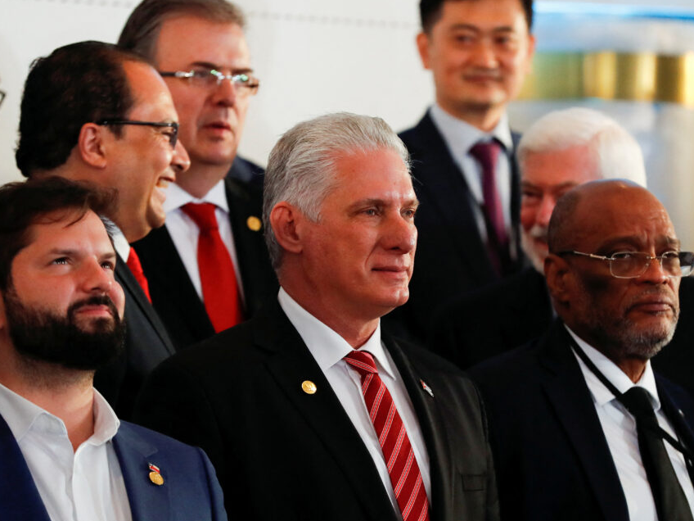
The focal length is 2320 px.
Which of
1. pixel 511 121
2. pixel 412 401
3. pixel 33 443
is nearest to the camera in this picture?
pixel 33 443

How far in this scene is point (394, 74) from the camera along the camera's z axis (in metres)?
8.89

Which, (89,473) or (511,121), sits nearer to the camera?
(89,473)

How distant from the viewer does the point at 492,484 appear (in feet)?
16.9

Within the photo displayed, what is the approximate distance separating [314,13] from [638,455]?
3542mm

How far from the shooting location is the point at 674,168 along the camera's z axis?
32.0 feet

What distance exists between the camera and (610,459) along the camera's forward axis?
5.44m

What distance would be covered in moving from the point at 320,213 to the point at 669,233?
121 centimetres

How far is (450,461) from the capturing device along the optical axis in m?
4.97

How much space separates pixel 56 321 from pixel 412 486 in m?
0.90

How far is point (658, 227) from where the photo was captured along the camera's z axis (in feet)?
19.5

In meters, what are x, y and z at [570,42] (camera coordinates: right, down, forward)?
(0.93, -0.91, 9.63)

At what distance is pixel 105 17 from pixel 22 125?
211 cm

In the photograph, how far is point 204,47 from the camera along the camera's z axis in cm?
705

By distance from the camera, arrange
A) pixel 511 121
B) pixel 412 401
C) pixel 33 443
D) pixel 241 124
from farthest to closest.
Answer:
pixel 511 121 → pixel 241 124 → pixel 412 401 → pixel 33 443

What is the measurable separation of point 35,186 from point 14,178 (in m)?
3.09

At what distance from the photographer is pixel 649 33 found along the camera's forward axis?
9.72m

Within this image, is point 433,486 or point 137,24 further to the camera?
point 137,24

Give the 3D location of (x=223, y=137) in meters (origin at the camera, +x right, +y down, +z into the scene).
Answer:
(-0.37, -0.37, 6.96)

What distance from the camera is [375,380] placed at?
5.02 metres

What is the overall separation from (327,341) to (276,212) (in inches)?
14.4

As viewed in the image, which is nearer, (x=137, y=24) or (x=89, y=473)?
(x=89, y=473)

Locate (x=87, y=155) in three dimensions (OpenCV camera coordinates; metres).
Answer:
(-0.65, -0.27, 5.84)
